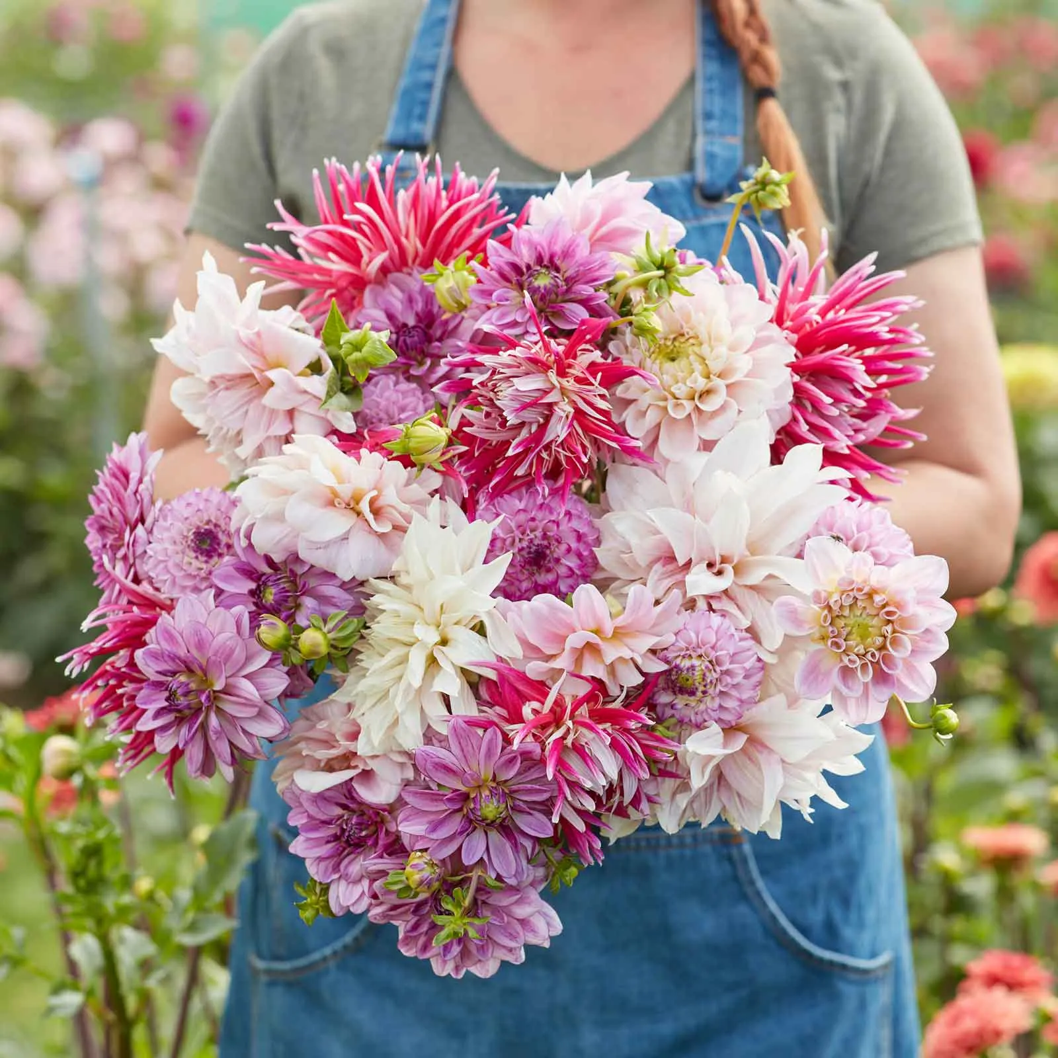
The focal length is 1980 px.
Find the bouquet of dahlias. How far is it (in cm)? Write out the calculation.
Pixel: (514, 547)
Endpoints: (70, 655), (908, 439)
Span in pixels = sqrt((908 - 70)**2 + (655 - 439)**2) = 865 px
Physical span ~ 44.3 cm
Depth = focal length * physical span / span in pixels = 1980 * 44.3 / 865 = 101.4 cm
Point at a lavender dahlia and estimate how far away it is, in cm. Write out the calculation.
Pixel: (207, 687)
Endpoints: (186, 596), (231, 780)
Span in pixels = sqrt((231 - 186)**2 + (780 - 596)**2) = 189 px
Physical span ~ 9.7 cm
Depth = focal length * physical span / span in pixels = 1980 * 9.7 / 189 = 101.6 cm
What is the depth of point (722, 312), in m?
1.031
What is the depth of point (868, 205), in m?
1.436
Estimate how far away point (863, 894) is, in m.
1.440
